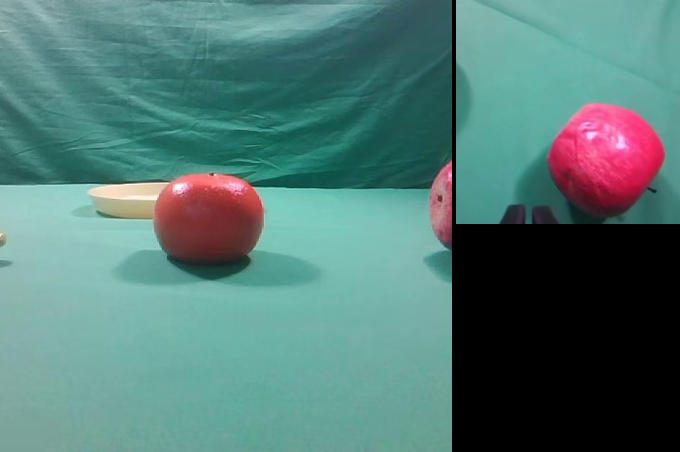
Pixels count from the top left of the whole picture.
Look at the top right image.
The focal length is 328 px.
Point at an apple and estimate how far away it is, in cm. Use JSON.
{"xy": [606, 158], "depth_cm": 20.6}
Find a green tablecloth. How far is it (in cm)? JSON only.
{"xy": [514, 69], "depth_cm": 31.6}
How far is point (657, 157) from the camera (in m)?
0.217
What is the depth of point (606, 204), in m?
0.212
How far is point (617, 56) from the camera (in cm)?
31.0
